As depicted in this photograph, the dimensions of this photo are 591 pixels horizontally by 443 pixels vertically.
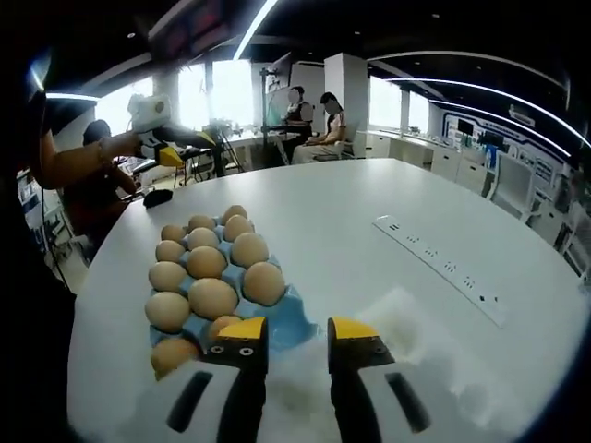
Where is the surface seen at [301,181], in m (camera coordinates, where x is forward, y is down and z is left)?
(0.530, -0.128, -0.009)

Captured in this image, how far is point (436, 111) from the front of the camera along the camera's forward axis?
4.84 m

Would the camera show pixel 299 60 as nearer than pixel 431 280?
No

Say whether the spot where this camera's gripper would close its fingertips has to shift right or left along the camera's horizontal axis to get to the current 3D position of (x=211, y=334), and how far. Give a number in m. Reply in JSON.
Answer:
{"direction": "left", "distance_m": 0.076}

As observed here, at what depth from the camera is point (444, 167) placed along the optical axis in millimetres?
1811

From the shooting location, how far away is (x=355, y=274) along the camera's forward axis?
0.751 feet

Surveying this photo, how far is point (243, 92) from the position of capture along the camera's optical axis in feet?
11.36

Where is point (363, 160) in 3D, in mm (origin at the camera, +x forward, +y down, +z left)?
(789, -297, -288)

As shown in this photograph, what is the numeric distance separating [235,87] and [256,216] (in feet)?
14.68

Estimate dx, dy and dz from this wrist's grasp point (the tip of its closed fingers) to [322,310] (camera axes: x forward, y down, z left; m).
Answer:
(0.059, 0.030, -0.014)

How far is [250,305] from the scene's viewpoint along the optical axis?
0.498 feet

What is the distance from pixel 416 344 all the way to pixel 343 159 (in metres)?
2.12

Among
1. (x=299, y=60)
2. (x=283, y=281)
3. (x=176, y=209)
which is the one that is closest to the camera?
(x=283, y=281)

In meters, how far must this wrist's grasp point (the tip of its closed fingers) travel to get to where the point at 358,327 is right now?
0.04

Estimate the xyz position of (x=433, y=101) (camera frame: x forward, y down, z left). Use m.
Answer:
(4.715, -4.630, -4.993)

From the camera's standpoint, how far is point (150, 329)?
4.61 inches

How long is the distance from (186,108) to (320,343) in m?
4.51

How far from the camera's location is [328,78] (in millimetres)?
3429

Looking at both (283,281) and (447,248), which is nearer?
(283,281)

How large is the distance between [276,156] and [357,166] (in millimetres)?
1605

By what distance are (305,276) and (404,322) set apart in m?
0.13

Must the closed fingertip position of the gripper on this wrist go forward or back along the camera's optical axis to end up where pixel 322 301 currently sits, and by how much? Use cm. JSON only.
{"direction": "forward", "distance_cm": 7.0}

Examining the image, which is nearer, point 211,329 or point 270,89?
point 211,329

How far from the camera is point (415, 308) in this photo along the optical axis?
0.466 feet

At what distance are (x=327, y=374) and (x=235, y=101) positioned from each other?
4.67 metres

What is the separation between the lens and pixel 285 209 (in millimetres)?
382

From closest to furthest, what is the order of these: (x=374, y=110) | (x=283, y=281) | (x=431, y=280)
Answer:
1. (x=283, y=281)
2. (x=431, y=280)
3. (x=374, y=110)
